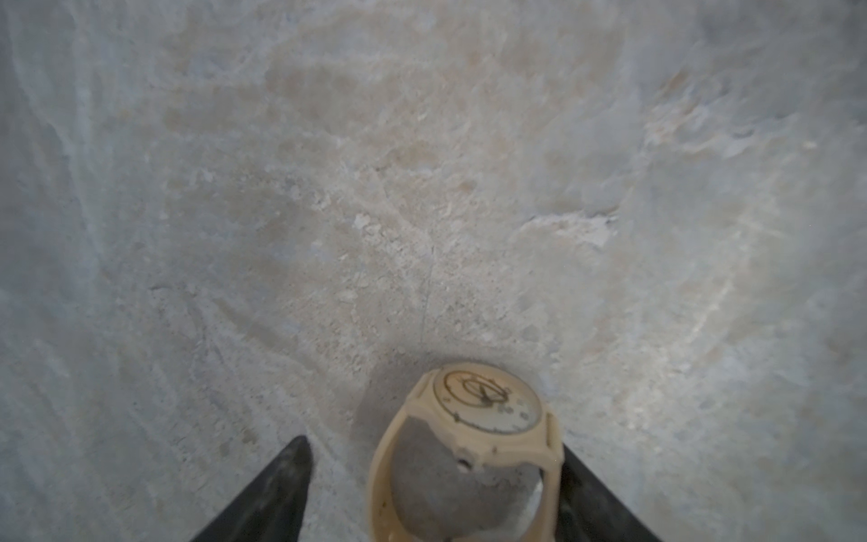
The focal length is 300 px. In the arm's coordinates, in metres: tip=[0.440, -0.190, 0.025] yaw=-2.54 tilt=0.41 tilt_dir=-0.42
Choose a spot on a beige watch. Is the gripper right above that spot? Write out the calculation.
Beige watch: pixel (486, 409)
Where the gripper would land: (433, 430)
Offset right in the image ≈ 0.018 m
Offset up in the image ≈ 0.019 m
Image right, in the arm's axes = (cos(yaw), sin(yaw)) = (cos(-2.54), sin(-2.54)) = (-0.824, -0.566)
Image up, in the arm's axes = (-sin(yaw), cos(yaw)) = (0.566, -0.824)
Move = offset right × image right + offset up × image up = 0.018 × (-0.824, -0.566) + 0.019 × (0.566, -0.824) = (-0.004, -0.026) m
New position = tip + move = (0.440, -0.190) + (-0.004, -0.026) = (0.436, -0.216) m
Length of the move = √((-0.004)² + (-0.026)²) = 0.026 m
Lined up (within 0.02 m)? 0.026 ≥ 0.02, so no
